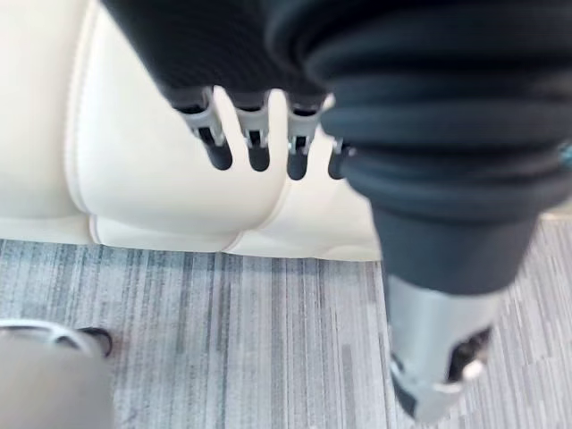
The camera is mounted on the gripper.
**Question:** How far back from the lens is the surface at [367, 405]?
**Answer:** It's roughly 67.1cm from the lens.

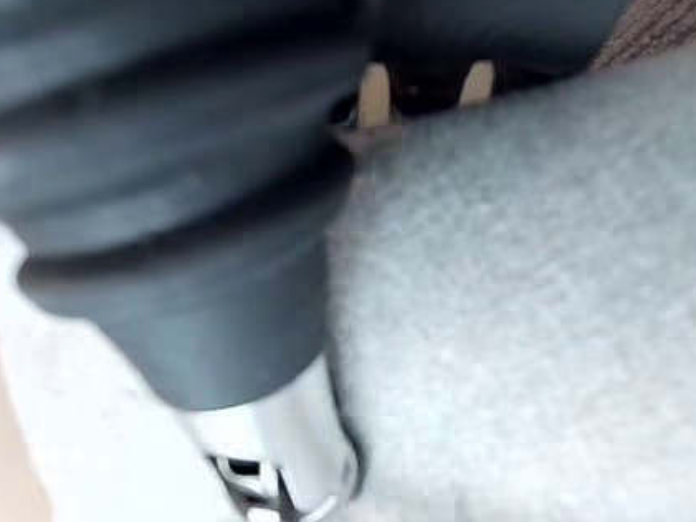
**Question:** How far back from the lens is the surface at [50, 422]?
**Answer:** It's roughly 10.6cm from the lens.

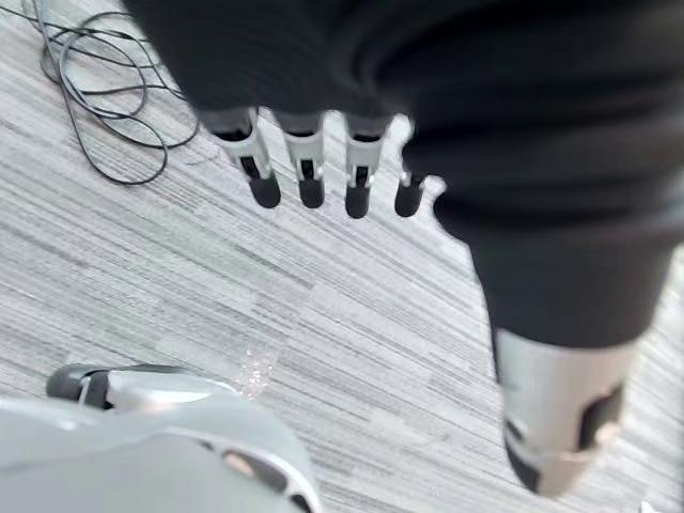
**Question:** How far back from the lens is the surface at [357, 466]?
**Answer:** It's roughly 61.8cm from the lens.

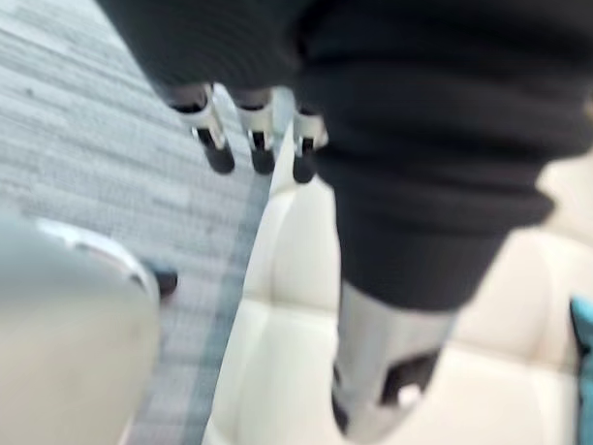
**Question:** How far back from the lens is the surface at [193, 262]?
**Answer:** It's roughly 57.9cm from the lens.

